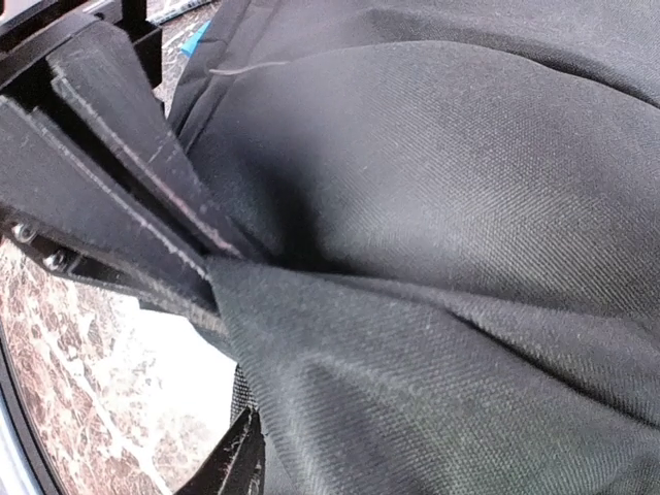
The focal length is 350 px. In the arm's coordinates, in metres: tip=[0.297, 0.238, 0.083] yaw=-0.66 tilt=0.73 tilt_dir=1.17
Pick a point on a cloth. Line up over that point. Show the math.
Cloth: pixel (438, 165)
Going straight down, the gripper lands at: (356, 391)
Offset right in the image ≈ 0.034 m
Offset up in the image ≈ 0.063 m
Image right, in the arm's axes = (cos(yaw), sin(yaw)) = (cos(-0.66), sin(-0.66)) = (0.790, -0.613)
Image up, in the arm's axes = (-sin(yaw), cos(yaw)) = (0.613, 0.790)
Move = offset right × image right + offset up × image up = 0.034 × (0.790, -0.613) + 0.063 × (0.613, 0.790) = (0.065, 0.029) m
Goal = tip + move = (0.297, 0.238) + (0.065, 0.029) = (0.362, 0.267) m
Distance to move = √(0.065² + 0.029²) = 0.071 m
Lined up before moving (within 0.02 m)? 0.071 ≥ 0.02, so no
